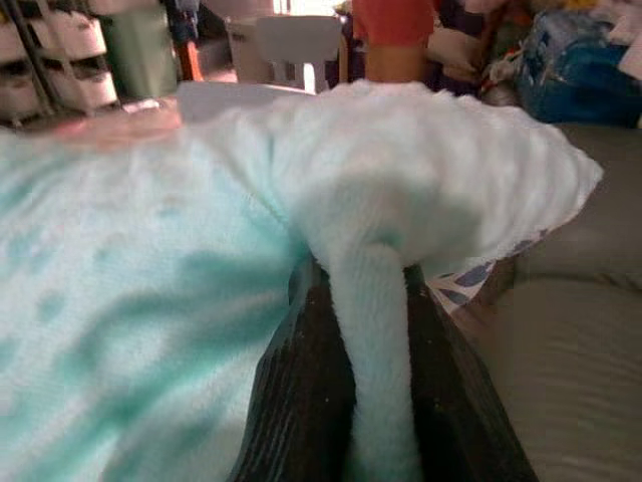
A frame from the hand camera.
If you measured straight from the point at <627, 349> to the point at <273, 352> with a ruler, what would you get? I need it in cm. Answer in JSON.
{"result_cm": 61}
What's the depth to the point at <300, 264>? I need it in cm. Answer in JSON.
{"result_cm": 9}
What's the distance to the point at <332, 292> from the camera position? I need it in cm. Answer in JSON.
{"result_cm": 7}
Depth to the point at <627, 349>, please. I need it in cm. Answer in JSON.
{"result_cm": 51}
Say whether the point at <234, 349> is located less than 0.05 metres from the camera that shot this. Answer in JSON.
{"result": false}
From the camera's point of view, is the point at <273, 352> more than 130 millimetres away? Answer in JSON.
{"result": false}
